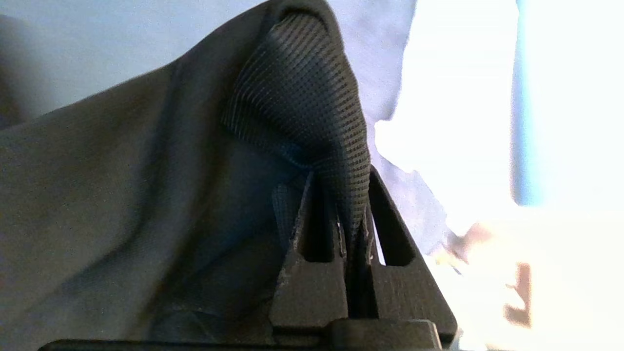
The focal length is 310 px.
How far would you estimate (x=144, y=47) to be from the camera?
0.770 feet

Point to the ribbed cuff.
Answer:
(302, 87)

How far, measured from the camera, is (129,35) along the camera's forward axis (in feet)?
0.749
